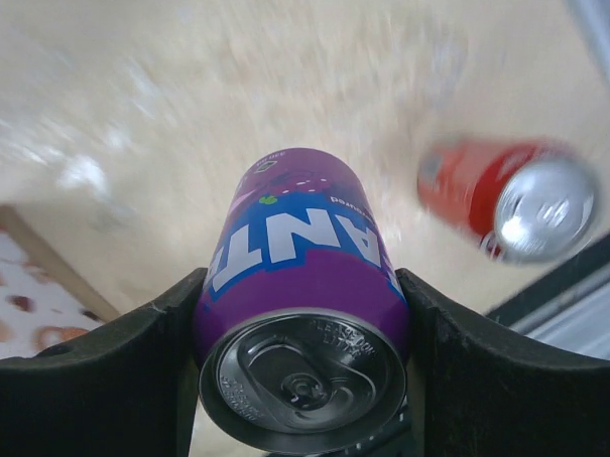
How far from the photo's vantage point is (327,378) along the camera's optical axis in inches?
4.03

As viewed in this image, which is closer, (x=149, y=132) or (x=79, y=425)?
(x=79, y=425)

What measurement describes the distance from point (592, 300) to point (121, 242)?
15.29 inches

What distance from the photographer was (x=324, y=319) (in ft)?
0.310

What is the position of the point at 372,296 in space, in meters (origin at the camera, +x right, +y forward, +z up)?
(0.018, 0.103, -0.018)

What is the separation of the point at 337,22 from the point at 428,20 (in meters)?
0.063

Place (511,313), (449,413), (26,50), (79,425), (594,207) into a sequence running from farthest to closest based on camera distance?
(511,313), (26,50), (594,207), (449,413), (79,425)

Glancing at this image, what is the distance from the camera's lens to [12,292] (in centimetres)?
27.1

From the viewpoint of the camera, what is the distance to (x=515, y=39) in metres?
0.278

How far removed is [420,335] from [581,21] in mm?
289

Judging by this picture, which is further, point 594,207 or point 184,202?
point 184,202

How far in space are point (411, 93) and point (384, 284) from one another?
0.215 meters

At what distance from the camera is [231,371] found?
102 mm

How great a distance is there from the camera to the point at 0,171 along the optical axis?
288mm

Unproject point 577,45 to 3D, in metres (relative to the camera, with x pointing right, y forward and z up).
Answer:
(0.194, 0.280, 0.131)

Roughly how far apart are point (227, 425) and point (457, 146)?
0.698 ft

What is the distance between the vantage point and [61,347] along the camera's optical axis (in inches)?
2.99

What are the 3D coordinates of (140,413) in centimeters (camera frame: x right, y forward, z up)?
(-3.6, 8.4, -4.0)

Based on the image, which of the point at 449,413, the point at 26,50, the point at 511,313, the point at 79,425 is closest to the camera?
the point at 79,425

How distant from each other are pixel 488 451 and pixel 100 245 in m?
0.301

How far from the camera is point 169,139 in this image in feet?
0.941

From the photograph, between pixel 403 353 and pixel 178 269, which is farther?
pixel 178 269

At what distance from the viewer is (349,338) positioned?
0.097 meters
